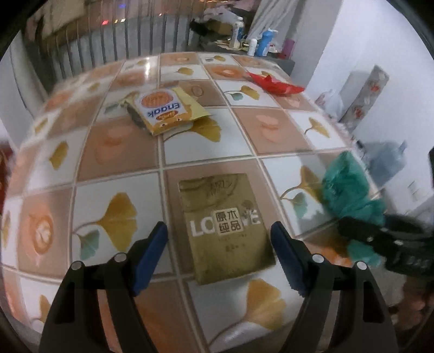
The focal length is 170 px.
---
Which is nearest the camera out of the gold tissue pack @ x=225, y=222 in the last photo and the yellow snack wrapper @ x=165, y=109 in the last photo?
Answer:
gold tissue pack
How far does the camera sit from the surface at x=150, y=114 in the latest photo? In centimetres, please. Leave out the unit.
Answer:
18.1
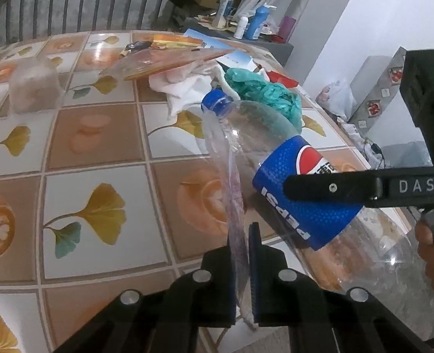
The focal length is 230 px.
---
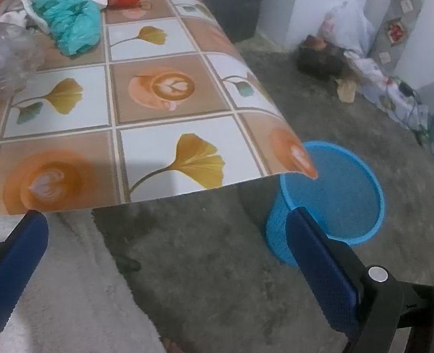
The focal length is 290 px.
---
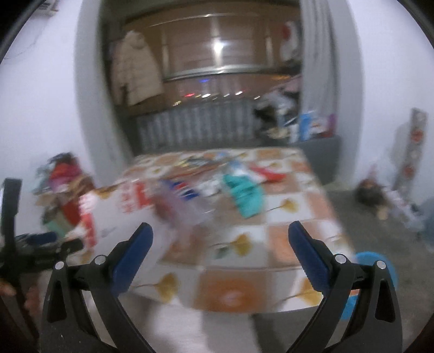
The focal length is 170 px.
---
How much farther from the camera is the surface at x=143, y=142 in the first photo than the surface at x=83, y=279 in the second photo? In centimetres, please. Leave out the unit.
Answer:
4.7
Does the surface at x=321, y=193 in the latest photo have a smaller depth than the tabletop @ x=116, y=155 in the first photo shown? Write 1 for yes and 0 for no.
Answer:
0
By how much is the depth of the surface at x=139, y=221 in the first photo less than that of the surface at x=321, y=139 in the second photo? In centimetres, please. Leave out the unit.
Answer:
20.2
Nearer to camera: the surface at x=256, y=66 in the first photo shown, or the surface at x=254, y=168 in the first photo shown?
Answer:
surface at x=254, y=168 in the first photo shown
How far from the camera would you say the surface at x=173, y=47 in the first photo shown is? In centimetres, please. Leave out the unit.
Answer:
156.9
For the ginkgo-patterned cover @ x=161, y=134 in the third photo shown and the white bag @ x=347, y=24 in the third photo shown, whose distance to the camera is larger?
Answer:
white bag
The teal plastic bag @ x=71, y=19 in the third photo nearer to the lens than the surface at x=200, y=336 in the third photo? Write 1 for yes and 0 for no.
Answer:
1
